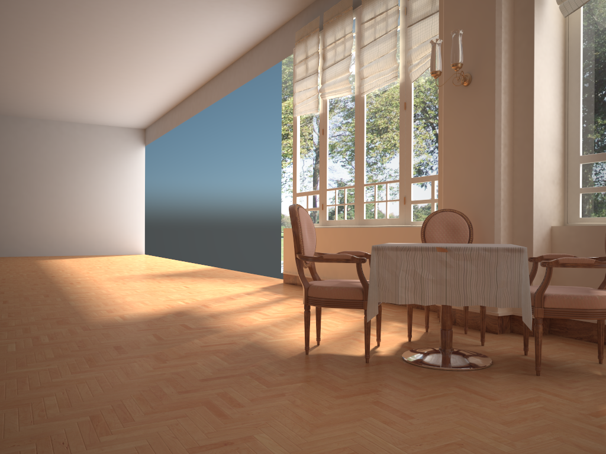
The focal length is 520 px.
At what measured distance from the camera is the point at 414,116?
542 cm

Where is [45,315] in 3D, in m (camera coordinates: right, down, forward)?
(-2.26, 0.73, 4.62)

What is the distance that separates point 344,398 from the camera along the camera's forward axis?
7.74 ft

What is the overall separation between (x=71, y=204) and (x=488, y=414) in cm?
1564

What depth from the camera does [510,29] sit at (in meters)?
3.91

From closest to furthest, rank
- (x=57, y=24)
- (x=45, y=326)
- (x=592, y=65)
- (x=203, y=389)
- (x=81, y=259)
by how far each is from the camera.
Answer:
(x=203, y=389)
(x=592, y=65)
(x=45, y=326)
(x=57, y=24)
(x=81, y=259)

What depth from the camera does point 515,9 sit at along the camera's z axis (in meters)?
3.91

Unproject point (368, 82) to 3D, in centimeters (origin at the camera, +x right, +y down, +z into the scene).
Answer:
(75, -173, 602)

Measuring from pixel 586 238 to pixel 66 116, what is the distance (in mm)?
14575

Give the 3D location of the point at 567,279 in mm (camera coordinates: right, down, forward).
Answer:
(1892, 329, 3757)

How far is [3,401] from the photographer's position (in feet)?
7.57

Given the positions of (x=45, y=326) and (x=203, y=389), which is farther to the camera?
(x=45, y=326)

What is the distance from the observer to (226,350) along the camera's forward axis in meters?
3.31

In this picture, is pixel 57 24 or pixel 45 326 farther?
pixel 57 24

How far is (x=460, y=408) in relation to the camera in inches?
87.9

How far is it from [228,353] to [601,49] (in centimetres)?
331

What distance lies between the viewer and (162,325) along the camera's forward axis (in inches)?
164

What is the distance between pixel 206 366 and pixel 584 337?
259cm

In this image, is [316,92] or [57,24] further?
[57,24]

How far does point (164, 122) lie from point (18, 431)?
1356cm

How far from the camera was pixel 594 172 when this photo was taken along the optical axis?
375cm

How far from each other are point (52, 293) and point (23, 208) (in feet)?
33.6

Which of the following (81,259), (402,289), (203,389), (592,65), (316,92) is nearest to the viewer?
(203,389)
